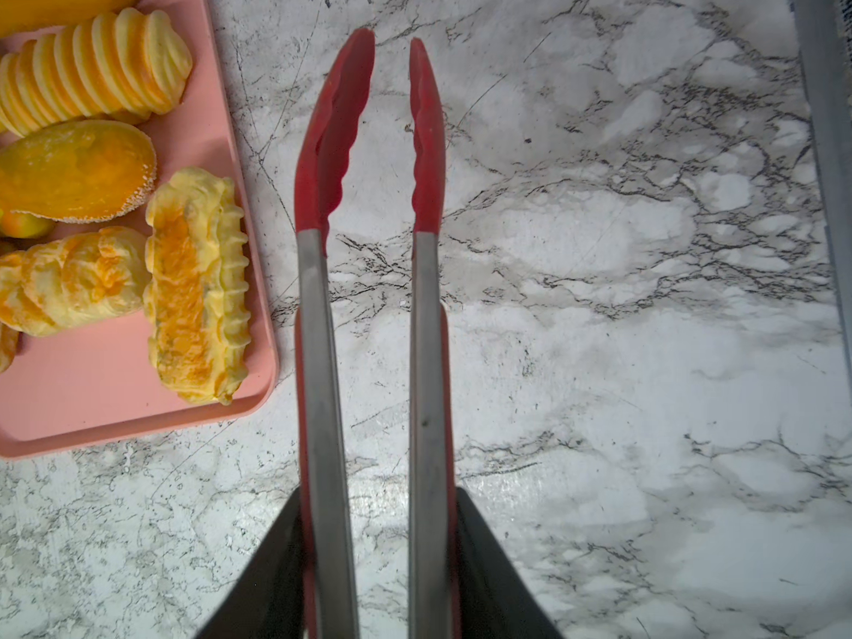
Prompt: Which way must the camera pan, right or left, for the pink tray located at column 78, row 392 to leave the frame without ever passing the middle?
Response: Right

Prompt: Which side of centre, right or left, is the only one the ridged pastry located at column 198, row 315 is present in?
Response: Left

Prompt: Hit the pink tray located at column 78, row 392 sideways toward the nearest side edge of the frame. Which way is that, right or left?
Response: Left

